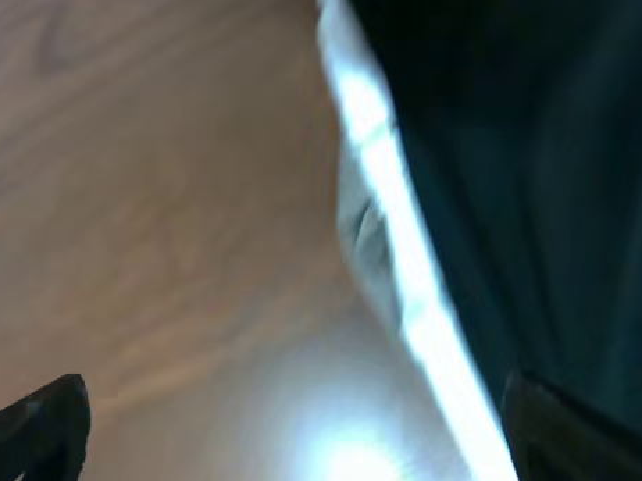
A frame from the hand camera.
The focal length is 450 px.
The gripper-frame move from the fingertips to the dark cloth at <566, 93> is 15.2 centimeters right, 4.4 centimeters up and 19.1 centimeters forward.
